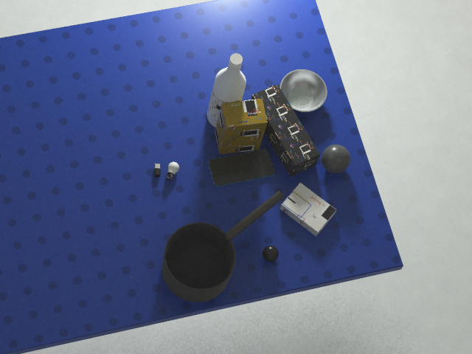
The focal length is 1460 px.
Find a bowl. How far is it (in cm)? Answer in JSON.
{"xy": [304, 90], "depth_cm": 374.2}
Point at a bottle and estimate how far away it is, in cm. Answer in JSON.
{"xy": [226, 88], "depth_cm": 349.1}
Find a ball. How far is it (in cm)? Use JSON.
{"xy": [270, 254], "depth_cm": 351.0}
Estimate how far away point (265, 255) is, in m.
3.516
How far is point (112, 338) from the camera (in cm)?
432.4
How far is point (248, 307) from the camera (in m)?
4.416
